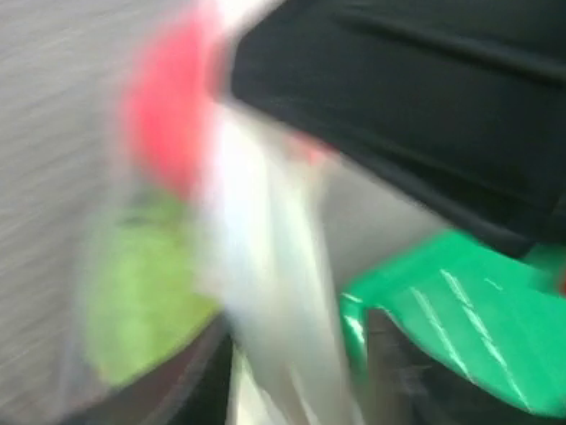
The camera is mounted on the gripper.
<question>Need to know if the surface at column 65, row 388 is further from the camera than the surface at column 418, row 346. Yes or no?</question>
<answer>yes</answer>
<question>Hey, which is nearer the camera, the surface at column 412, row 408 or the surface at column 107, row 385?</question>
<answer>the surface at column 412, row 408</answer>
<question>What's the as-the-crow-flies distance from the surface at column 102, row 260 to the surface at column 107, row 385? Roughly is fine. Spell it out.</question>
<answer>seven centimetres</answer>
<question>Is the surface at column 68, row 219 less than 16 centimetres away from where the picture was taken? Yes or no?</question>
<answer>no</answer>
<question>Estimate depth: the surface at column 102, row 260. Roughly is fine. Spell it out.</question>
<answer>thirty-four centimetres</answer>
<question>I'm wondering how far the surface at column 68, row 219 is from the surface at column 9, row 419. Roughly is fine. Spell it out.</question>
<answer>twelve centimetres</answer>
<question>What's the camera's distance to the surface at column 9, row 419? Roughly is fine. Spell it out.</question>
<answer>thirty centimetres</answer>
<question>What's the 3D distance the surface at column 65, row 388 to the surface at column 418, row 346? Roughly is fine. Spell it out.</question>
<answer>twenty-six centimetres</answer>
